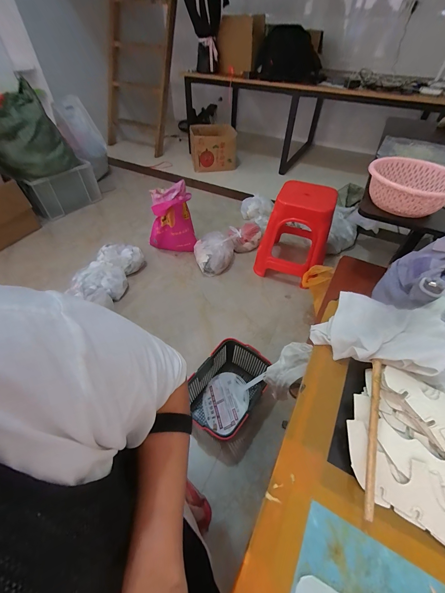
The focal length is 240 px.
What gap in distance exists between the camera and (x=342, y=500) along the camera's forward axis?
0.26m

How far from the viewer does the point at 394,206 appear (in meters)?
0.65

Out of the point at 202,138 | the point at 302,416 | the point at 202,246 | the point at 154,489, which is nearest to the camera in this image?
the point at 154,489

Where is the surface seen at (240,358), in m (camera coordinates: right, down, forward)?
(0.077, 0.273, 1.070)

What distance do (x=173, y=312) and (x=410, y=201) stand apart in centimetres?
112.0

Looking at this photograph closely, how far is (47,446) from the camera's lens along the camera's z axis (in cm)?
14.4

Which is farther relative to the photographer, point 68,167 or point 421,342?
point 68,167

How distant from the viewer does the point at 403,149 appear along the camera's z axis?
3.456ft

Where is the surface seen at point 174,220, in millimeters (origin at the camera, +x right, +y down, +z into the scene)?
(-299, -475, 1526)

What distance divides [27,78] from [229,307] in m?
2.28

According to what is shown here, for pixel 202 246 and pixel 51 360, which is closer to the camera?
pixel 51 360

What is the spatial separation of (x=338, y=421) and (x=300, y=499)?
10.3 cm

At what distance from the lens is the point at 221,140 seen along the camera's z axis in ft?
8.12

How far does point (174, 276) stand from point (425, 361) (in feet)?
4.53

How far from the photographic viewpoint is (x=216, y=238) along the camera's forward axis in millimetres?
1581

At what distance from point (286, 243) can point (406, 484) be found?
170.0 cm

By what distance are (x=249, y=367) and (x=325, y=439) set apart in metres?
0.77

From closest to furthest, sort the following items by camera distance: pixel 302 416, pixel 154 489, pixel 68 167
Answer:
pixel 154 489
pixel 302 416
pixel 68 167

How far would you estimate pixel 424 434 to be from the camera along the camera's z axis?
279 mm

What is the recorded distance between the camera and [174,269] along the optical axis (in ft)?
5.22

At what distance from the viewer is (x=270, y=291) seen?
4.786 ft

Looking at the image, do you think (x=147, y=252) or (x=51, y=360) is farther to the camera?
(x=147, y=252)

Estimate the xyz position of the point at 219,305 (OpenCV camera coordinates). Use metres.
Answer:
(-0.015, 0.054, 1.394)
